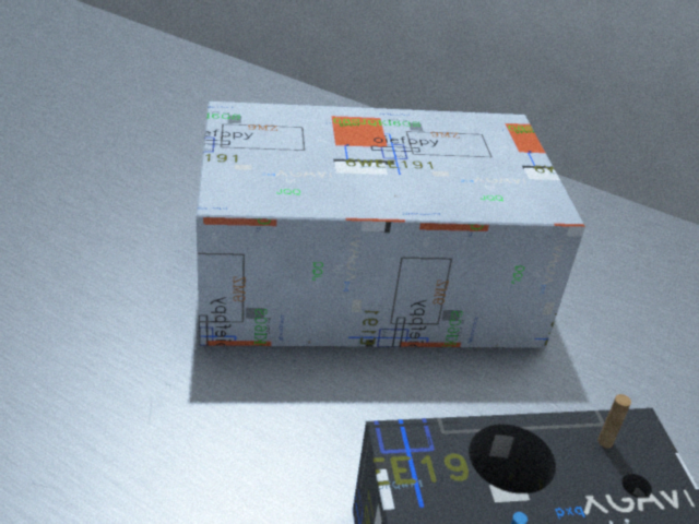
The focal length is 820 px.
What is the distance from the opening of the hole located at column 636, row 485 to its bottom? about 0.011 m
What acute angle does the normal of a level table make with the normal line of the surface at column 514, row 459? about 90°
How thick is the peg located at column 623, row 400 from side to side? about 0.006 m
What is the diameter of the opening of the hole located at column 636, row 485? about 0.011 m
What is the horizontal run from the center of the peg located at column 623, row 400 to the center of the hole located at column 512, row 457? about 0.041 m
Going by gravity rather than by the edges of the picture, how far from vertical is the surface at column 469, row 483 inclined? about 90°
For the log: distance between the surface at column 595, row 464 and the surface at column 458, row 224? about 0.133 m
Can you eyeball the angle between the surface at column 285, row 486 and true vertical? about 90°
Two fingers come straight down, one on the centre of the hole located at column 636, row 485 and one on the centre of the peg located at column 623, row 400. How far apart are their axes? about 0.022 m
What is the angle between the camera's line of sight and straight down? about 53°
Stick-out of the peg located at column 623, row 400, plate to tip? about 0.024 m
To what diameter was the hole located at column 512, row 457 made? about 0.034 m
